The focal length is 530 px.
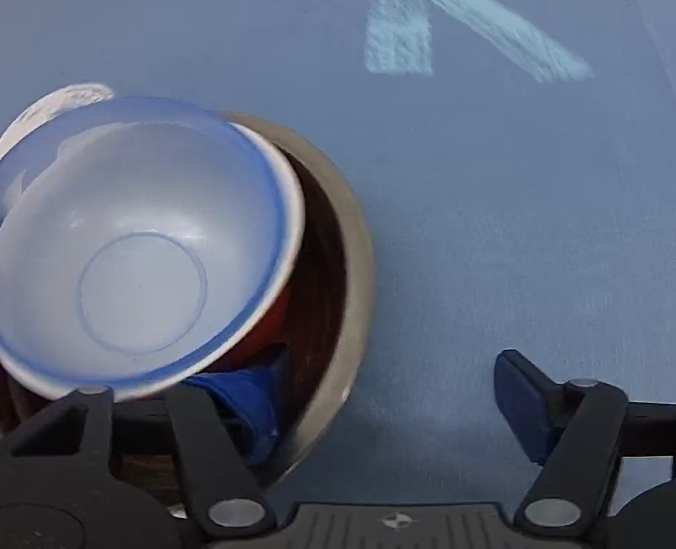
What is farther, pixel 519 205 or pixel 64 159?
pixel 519 205

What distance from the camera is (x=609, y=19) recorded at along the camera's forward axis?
0.262 m

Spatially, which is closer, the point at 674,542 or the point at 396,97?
the point at 674,542

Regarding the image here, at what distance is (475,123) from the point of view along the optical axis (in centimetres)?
23.3

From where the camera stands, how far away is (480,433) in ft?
0.543

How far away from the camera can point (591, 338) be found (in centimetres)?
17.4

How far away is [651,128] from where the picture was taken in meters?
0.216

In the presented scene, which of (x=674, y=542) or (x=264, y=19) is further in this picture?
(x=264, y=19)

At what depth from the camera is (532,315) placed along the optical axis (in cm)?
18.3

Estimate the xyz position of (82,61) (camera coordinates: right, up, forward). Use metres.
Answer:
(-0.179, 0.140, 0.319)

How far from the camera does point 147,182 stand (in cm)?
16.1

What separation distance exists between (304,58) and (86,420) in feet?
0.796

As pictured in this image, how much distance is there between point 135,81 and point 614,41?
279mm

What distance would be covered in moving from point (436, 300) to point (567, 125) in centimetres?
10.8

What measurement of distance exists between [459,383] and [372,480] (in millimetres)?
44

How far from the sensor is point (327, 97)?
0.841ft

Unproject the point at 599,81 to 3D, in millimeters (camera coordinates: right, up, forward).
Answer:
(131, 96, 236)
